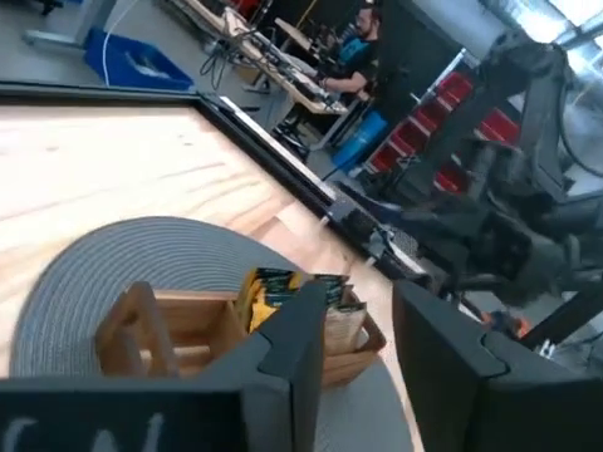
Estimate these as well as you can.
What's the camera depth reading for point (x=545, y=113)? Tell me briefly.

The camera's distance to point (x=545, y=113) comes out to 47.4 centimeters.

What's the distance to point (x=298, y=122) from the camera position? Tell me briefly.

Point (x=298, y=122) lies at roughly 374.6 centimeters from the camera.

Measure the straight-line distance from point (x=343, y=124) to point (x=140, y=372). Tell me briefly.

Between point (x=343, y=124) and point (x=140, y=372), the distance is 387.9 centimeters.

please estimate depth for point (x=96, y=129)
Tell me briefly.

Along the camera's viewing axis, point (x=96, y=129) is 48.1 centimeters out.

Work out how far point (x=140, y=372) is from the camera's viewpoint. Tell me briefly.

The distance from the camera to point (x=140, y=372) is 23.8 centimeters.

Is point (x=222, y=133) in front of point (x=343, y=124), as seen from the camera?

yes

